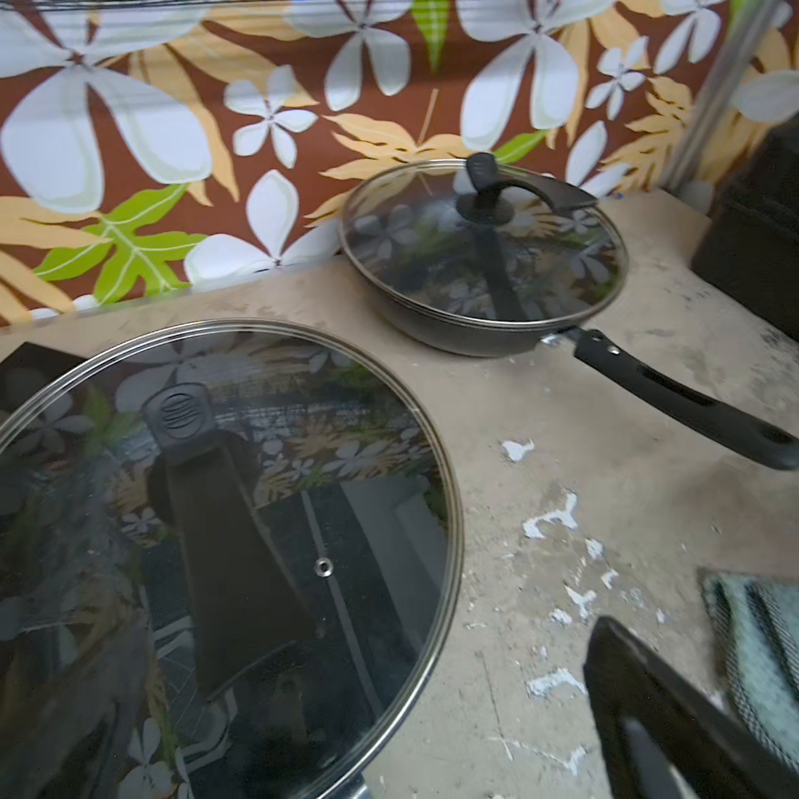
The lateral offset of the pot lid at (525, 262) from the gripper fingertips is 16 centimeters to the right.
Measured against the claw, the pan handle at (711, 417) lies right.
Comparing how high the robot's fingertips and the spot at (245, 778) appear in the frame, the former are higher.
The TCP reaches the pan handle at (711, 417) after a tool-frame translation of 23 centimeters to the right, 6 centimeters down and 20 centimeters forward.
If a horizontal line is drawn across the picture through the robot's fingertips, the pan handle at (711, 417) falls above it.
